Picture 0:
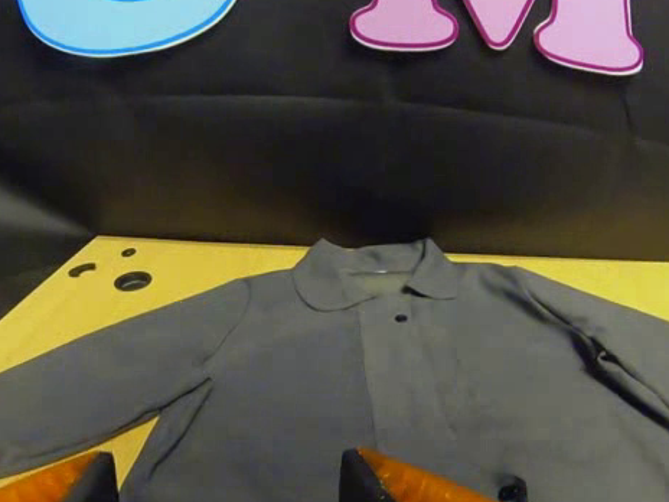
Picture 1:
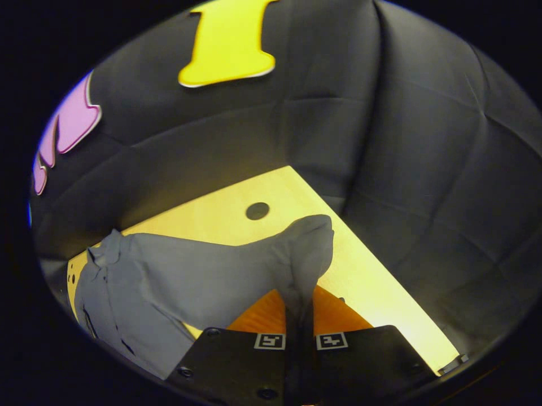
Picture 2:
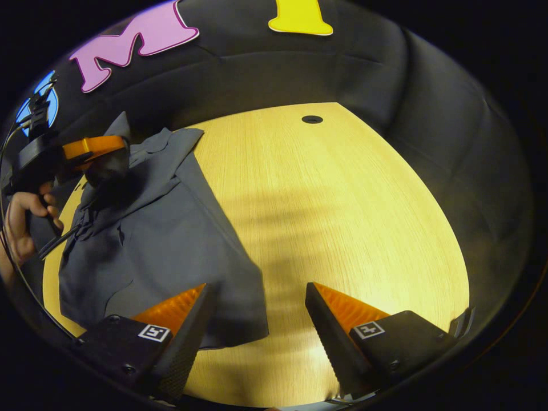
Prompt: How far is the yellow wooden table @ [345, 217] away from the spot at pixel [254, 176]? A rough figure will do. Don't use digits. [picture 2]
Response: seventeen centimetres

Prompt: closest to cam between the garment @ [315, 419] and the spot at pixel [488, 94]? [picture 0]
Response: the garment @ [315, 419]

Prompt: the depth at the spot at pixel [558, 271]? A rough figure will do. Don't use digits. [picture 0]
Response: sixty-two centimetres

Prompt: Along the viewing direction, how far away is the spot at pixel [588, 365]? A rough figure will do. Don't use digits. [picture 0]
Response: forty-two centimetres

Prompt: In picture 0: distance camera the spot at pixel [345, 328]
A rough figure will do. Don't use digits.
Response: fifty-one centimetres

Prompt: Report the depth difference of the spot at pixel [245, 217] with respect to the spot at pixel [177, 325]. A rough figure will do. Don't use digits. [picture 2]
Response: nineteen centimetres

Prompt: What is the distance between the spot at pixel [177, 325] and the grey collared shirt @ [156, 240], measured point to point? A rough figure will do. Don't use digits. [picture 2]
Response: twenty-two centimetres

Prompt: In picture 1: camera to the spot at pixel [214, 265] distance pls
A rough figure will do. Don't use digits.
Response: twenty-three centimetres

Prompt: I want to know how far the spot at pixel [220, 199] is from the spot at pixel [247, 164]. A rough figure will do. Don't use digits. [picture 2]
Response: ten centimetres

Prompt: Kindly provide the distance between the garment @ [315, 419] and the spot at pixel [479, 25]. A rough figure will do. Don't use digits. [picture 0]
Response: forty-eight centimetres

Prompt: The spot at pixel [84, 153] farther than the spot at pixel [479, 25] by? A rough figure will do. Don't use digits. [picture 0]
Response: fourteen centimetres

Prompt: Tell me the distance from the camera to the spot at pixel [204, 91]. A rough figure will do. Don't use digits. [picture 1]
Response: twenty-one centimetres

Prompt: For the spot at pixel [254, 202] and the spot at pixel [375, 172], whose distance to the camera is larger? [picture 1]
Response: the spot at pixel [375, 172]

